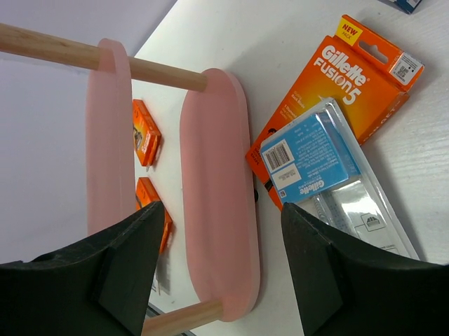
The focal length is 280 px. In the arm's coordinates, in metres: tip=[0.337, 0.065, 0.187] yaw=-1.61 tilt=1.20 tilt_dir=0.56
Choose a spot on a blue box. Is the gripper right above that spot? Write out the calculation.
Blue box: at (307, 157)
Going straight down, the gripper lands at: (374, 189)
Gap right in the picture ~ -0.048 m
Gap up in the picture ~ 0.029 m
Picture right, in the arm's axes = (cos(yaw), sin(yaw)) = (cos(-1.61), sin(-1.61)) = (-0.039, -0.999)
Picture up, in the arm's axes = (-sin(yaw), cos(yaw)) = (0.999, -0.039)
Move = gap right * picture right + gap up * picture up = -0.048 * (-0.039, -0.999) + 0.029 * (0.999, -0.039) = (0.031, 0.047) m
Goal = tip + move = (0.337, 0.065) + (0.031, 0.047) = (0.368, 0.112) m
Length of the move = sqrt(0.031**2 + 0.047**2) = 0.056 m
Lined up (within 0.02 m)? 0.056 >= 0.02, so no
